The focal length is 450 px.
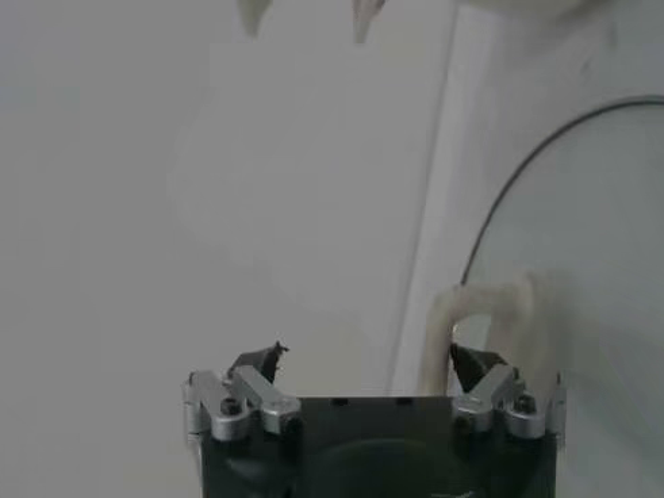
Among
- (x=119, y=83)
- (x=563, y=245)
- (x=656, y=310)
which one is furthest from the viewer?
(x=119, y=83)

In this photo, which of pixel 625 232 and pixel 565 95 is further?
pixel 565 95

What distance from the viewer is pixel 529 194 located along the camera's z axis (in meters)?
0.294

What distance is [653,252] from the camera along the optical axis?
0.186 metres

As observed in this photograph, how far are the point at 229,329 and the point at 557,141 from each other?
0.376 meters

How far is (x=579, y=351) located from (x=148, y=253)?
16.08 inches

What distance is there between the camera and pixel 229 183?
0.476 m

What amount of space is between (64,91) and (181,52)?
0.395 ft

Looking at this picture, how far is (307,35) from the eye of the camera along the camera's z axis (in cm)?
46.6

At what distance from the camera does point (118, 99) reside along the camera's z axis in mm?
448

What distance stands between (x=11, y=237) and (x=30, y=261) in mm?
29

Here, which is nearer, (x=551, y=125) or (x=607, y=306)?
(x=607, y=306)

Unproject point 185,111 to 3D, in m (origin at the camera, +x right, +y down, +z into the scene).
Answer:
(-0.150, -0.141, 0.459)

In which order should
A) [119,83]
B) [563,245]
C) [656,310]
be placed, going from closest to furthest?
[656,310] < [563,245] < [119,83]

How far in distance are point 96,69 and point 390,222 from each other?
1.116ft

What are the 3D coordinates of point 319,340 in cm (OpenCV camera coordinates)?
(-1.4, 10.6, 51.8)

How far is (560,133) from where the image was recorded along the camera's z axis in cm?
26.7

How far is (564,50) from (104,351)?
50.0cm

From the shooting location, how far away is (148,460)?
50.8cm

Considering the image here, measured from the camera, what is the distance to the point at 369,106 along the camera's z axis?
484mm

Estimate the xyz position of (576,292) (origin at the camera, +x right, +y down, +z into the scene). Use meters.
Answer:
(0.132, 0.024, 0.235)

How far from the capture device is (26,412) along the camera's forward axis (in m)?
0.478

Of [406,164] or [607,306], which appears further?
[406,164]
